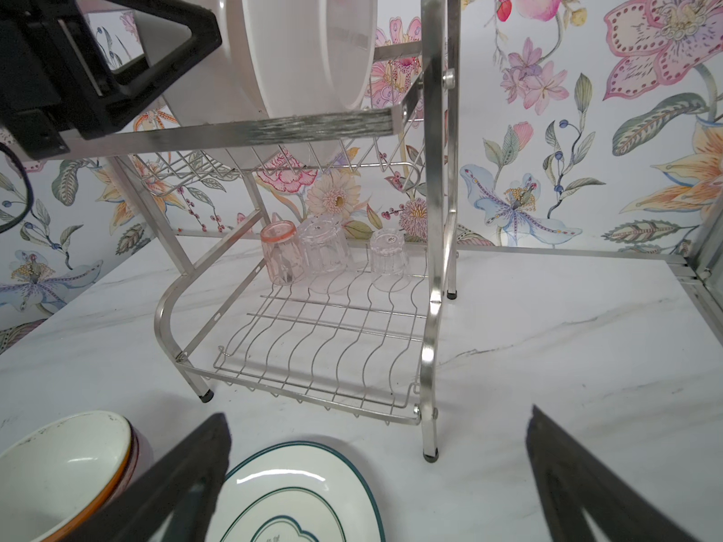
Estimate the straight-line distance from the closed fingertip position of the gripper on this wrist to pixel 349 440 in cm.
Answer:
29.4

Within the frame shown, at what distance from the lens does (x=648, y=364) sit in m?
0.36

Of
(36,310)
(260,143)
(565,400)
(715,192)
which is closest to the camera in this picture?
(260,143)

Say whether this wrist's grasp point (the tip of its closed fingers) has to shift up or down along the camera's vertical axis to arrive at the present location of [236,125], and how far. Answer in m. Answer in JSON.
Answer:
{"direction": "up", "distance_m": 0.118}

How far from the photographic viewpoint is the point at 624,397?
335 mm

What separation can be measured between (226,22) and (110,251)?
0.83 meters

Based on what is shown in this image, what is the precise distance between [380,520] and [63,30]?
0.37m

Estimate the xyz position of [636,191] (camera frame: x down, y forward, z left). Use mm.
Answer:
(-121, 468, -448)

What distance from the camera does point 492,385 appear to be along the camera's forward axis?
0.37m

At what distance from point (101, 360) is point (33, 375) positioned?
0.11 m

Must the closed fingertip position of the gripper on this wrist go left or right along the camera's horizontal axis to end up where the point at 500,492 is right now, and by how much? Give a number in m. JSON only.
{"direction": "right", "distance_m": 0.133}

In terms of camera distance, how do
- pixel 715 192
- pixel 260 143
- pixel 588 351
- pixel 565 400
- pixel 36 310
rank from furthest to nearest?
pixel 36 310 > pixel 715 192 > pixel 588 351 > pixel 565 400 > pixel 260 143

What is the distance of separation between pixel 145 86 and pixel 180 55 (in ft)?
0.08

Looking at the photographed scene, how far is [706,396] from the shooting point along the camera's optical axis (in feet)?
1.05

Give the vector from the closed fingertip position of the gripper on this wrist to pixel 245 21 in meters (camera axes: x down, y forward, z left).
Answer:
(-0.163, 0.052, 0.061)

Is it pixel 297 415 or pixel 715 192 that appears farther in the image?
pixel 715 192

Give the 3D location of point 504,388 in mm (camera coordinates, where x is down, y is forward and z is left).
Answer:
(134, 369, -176)

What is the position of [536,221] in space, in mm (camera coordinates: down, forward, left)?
(-89, 555, -331)

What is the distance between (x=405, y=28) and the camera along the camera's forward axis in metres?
0.44

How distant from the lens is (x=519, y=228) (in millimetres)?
573

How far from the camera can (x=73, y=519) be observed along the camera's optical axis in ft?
0.87

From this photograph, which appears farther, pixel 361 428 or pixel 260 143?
pixel 361 428

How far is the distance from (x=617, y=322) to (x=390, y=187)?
1.395 ft

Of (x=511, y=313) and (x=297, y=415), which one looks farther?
(x=511, y=313)

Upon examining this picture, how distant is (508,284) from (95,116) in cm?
51.0

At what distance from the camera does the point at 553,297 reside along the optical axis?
454 mm

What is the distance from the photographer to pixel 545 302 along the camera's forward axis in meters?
0.45
